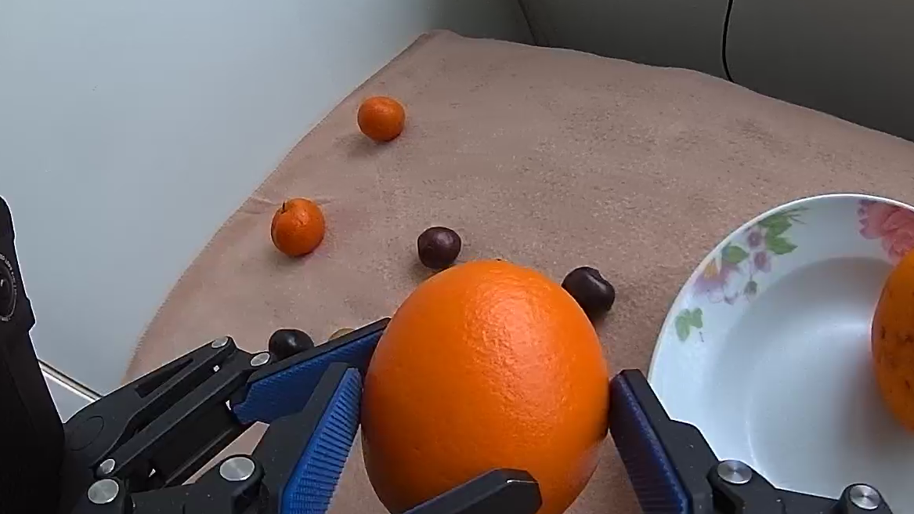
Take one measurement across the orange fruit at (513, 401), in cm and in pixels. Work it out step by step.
True size ≈ 5.8 cm
Opposite edges: (368, 368), (606, 423)
Size in pixels = √((606 − 368)² + (423 − 368)²) = 244 px
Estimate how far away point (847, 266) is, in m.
0.17
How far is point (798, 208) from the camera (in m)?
0.17
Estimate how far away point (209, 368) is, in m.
0.14
